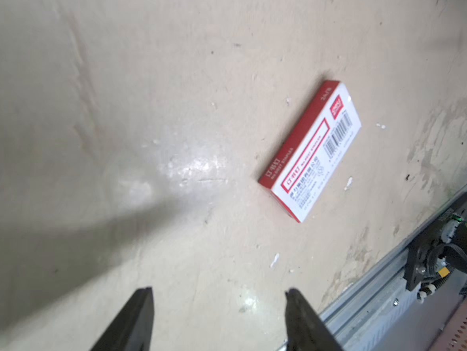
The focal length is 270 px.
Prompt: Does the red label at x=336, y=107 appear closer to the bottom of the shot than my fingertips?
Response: no

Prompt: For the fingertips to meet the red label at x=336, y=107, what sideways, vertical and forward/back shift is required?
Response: right 6.9 centimetres, then up 4.1 centimetres, then forward 8.2 centimetres

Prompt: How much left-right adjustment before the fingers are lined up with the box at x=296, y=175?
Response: right 4.5 centimetres

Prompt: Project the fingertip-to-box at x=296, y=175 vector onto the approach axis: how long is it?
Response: around 6.2 centimetres

